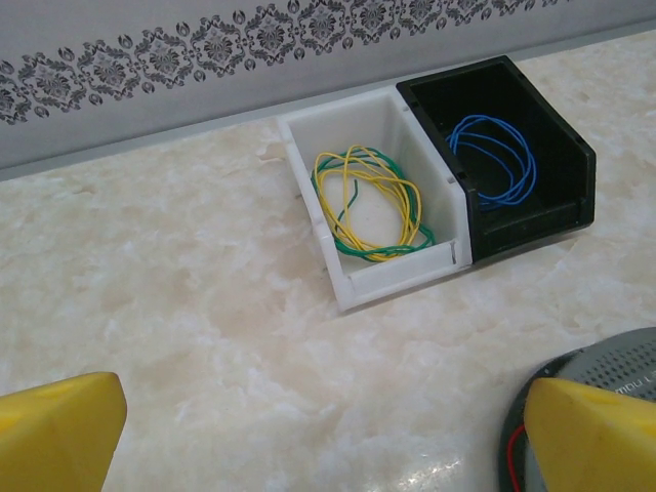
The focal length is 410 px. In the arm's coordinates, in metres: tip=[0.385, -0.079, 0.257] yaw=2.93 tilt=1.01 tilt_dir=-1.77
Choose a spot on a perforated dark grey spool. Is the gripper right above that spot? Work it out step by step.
Perforated dark grey spool: pixel (618, 364)
Where the gripper would land: (330, 465)
Error right in the picture ≈ 0.172 m
Error up in the picture ≈ 0.047 m
Picture right, in the arm's axes = (cos(yaw), sin(yaw)) = (cos(2.93), sin(2.93)) = (-0.978, 0.210)
Picture up, in the arm's axes = (-sin(yaw), cos(yaw)) = (-0.210, -0.978)
Move = error right × picture right + error up × picture up = 0.172 × (-0.978, 0.210) + 0.047 × (-0.210, -0.978) = (-0.178, -0.010) m
Goal = tip + move = (0.385, -0.079) + (-0.178, -0.010) = (0.207, -0.089) m
Length of the move = √((-0.178)² + (-0.010)²) = 0.178 m
Lined up (within 0.02 m)? 0.178 ≥ 0.02, so no
